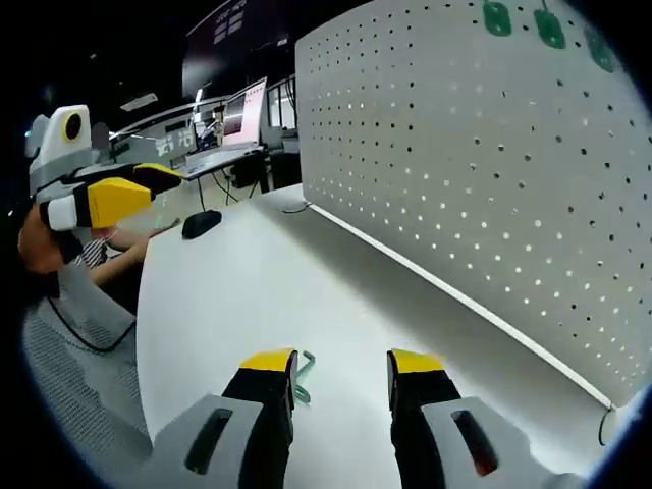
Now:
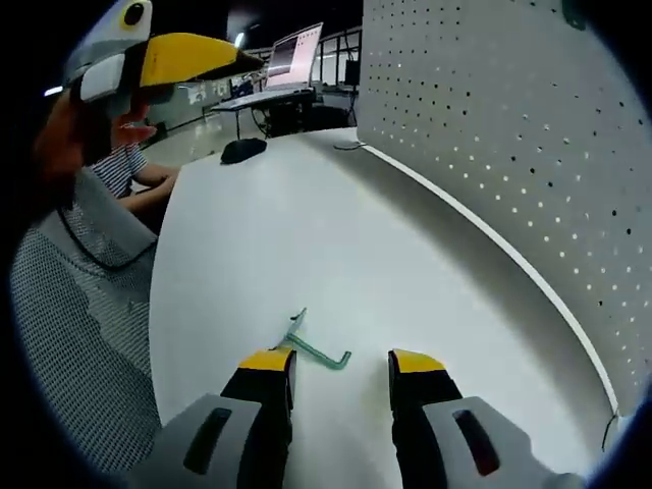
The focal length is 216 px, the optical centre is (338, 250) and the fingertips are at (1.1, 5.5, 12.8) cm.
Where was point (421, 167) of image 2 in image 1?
[365, 224]
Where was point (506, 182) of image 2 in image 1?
[440, 230]
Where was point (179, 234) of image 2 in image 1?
[155, 307]
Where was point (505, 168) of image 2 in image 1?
[437, 215]
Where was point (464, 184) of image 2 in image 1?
[401, 238]
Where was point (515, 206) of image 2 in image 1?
[452, 252]
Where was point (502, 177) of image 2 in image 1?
[435, 226]
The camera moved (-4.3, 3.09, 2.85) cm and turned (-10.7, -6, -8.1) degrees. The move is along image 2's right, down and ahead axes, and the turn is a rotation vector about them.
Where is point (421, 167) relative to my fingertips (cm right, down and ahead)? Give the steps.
In image 1: (365, 224)
Lens distortion: too large to triangulate
Depth by eye ≈ 29.2 cm
Right of the camera ≈ 12.5 cm
Down from the camera ≈ -12.4 cm
From the fingertips = (right, down, depth) − fingertips = (12.5, -12.4, 29.2) − (1.1, 5.5, 12.8) = (11.4, -17.9, 16.4) cm
Is that point where the fingertips would close? no
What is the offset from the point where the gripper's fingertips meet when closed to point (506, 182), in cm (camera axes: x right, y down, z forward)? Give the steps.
In image 1: (440, 230)
Lens distortion: too large to triangulate
Depth by eye ≈ 17.6 cm
Right of the camera ≈ 18.6 cm
Down from the camera ≈ -7.4 cm
From the fingertips = (right, down, depth) − fingertips = (18.6, -7.4, 17.6) − (1.1, 5.5, 12.8) = (17.5, -12.9, 4.8) cm
Is that point where the fingertips would close? no
